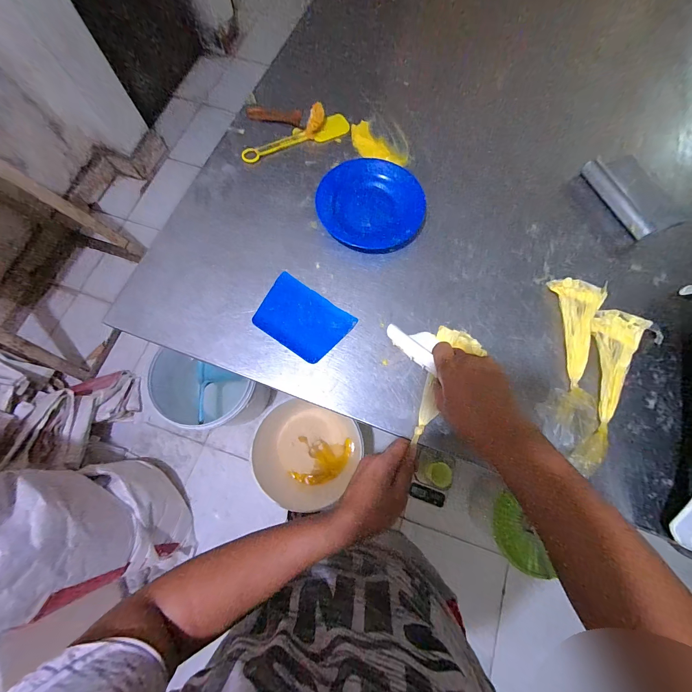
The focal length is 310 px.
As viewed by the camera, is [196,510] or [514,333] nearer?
[514,333]

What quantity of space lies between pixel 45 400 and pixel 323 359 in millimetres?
1136

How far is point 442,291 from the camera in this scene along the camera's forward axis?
0.459m

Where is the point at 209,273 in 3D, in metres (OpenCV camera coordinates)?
(-0.198, -0.106, 0.450)

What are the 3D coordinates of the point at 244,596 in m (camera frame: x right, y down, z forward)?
(-0.090, 0.223, 0.274)

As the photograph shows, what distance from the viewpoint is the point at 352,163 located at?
487 millimetres

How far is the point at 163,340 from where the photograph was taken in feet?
1.371

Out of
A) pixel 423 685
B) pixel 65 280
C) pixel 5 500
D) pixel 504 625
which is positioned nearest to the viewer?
pixel 423 685

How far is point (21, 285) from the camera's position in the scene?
4.351ft

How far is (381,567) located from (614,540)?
227 millimetres

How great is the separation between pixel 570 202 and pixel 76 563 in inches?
47.85

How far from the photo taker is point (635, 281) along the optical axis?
0.471m

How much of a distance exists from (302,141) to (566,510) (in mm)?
621

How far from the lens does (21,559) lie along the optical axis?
0.586 meters

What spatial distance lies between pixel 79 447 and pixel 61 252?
954 mm

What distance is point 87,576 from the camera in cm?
70.5

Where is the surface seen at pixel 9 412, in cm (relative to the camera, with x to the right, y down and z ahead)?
(-106.0, 21.0, 97.5)

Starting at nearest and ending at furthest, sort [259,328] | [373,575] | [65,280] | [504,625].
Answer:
[373,575], [259,328], [504,625], [65,280]

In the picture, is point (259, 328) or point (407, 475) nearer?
point (407, 475)

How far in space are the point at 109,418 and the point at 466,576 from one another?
1444mm

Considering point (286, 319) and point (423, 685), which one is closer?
point (423, 685)

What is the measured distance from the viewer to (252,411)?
1.216m

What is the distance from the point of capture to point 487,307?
0.453 m
